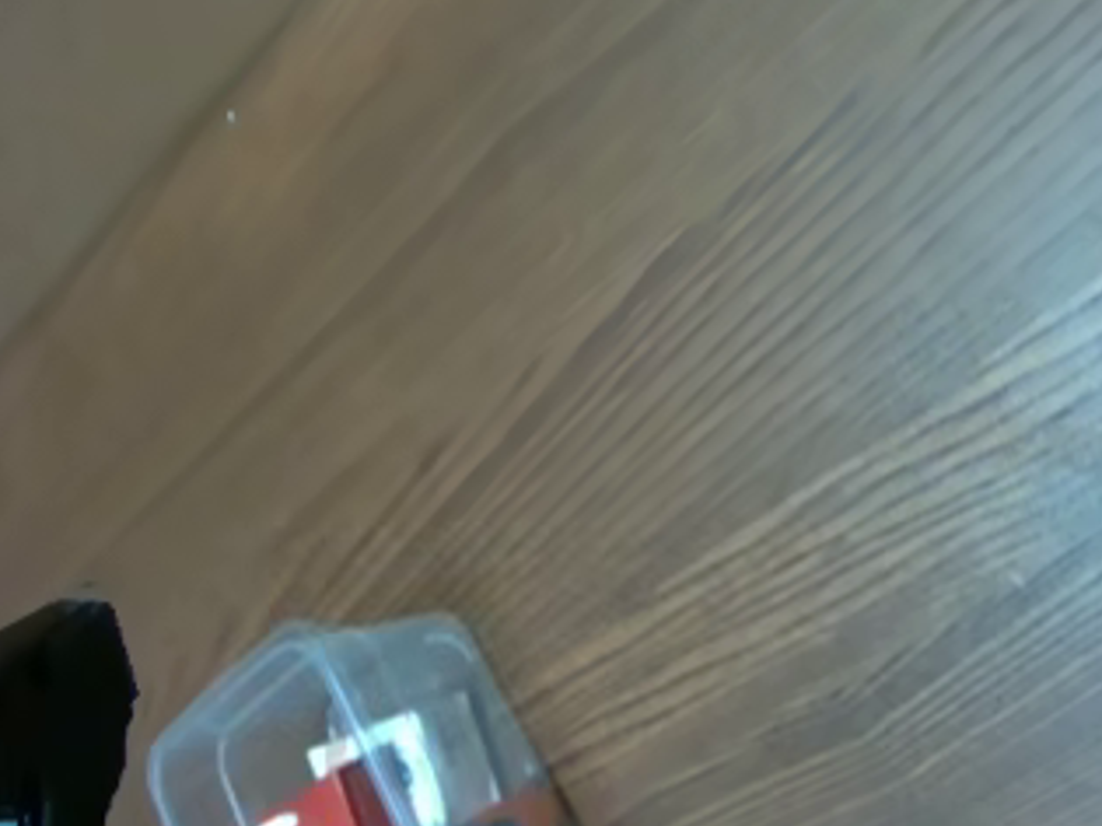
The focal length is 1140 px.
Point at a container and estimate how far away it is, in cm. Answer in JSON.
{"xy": [425, 782], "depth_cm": 46.6}
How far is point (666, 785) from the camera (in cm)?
49.0
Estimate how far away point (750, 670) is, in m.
0.474
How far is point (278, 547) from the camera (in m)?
0.618
